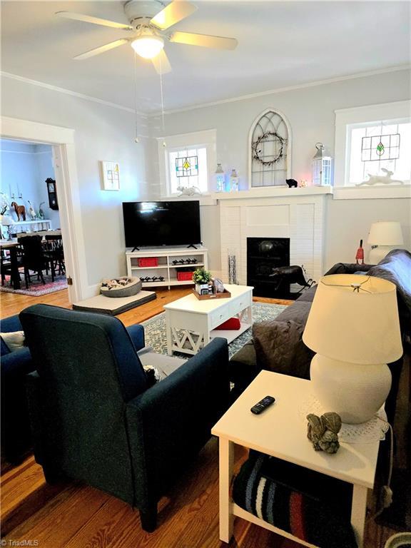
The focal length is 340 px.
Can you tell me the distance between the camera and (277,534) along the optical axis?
138 cm

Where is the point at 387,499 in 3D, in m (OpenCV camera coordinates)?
(0.71, 0.88, 1.32)

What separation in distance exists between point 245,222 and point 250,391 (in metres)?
3.82

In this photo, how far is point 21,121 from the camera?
3814 mm

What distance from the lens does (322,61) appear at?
3.65m

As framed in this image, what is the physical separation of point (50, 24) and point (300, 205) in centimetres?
334

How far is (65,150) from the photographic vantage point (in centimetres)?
436

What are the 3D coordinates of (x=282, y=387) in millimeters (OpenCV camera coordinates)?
(336, 498, 1483)

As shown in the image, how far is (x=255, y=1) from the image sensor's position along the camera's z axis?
244 centimetres

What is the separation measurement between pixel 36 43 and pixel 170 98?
206 centimetres

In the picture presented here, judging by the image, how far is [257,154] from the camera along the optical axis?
4.91 m

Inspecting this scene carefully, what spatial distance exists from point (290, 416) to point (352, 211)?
374 centimetres

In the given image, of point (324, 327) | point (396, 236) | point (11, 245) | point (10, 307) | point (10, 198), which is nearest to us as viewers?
point (324, 327)

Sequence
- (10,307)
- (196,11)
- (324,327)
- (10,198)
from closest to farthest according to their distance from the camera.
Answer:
(324,327), (196,11), (10,307), (10,198)

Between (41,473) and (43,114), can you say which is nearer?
(41,473)

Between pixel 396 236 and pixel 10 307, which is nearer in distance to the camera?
pixel 396 236

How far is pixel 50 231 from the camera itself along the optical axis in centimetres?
746

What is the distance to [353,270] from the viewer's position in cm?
357

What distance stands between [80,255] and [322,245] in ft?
10.9

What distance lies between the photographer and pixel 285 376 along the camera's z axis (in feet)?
5.15

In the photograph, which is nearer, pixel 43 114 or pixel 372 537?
pixel 372 537

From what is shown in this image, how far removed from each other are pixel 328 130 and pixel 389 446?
13.3 ft

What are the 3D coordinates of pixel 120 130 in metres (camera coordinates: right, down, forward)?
(-1.30, -2.18, 5.18)
